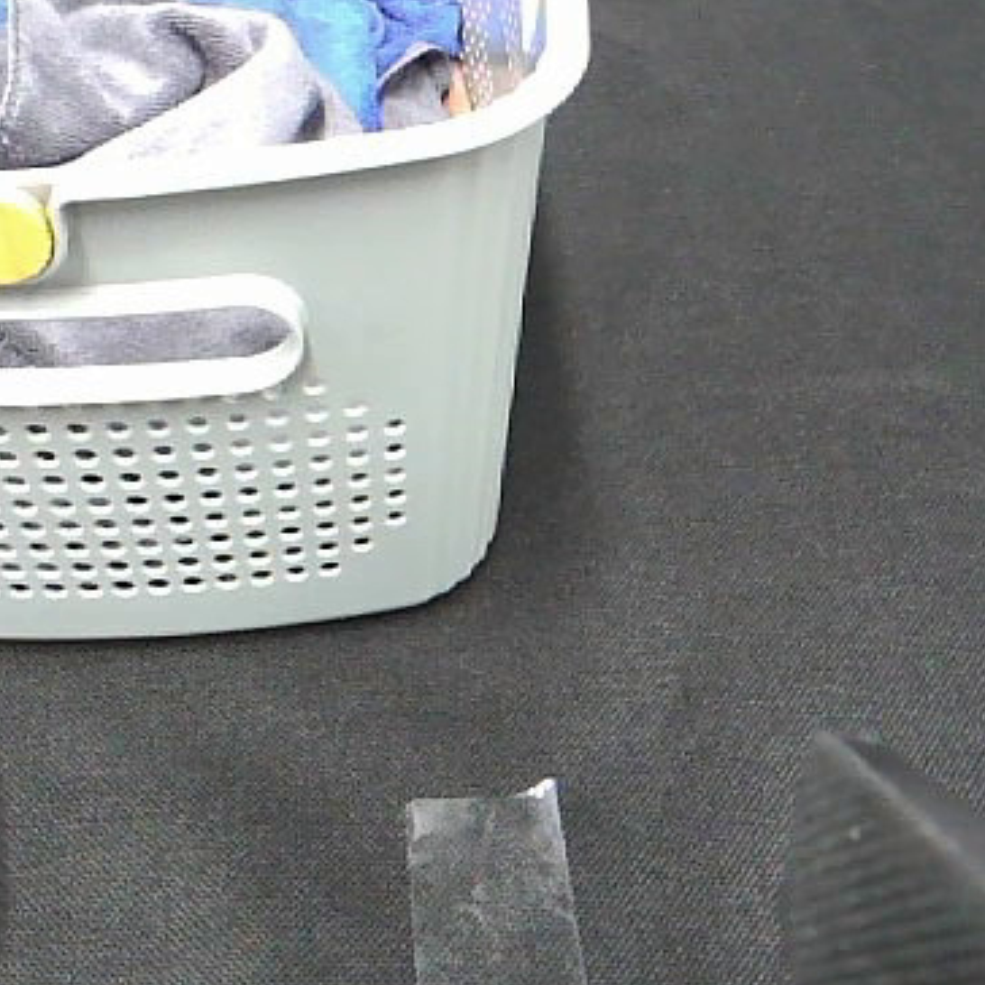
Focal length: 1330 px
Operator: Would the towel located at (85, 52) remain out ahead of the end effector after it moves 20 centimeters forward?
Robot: yep
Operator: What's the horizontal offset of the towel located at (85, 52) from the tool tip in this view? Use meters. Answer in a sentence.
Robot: The sideways correction needed to align the end effector with the towel located at (85, 52) is 0.097 meters left.
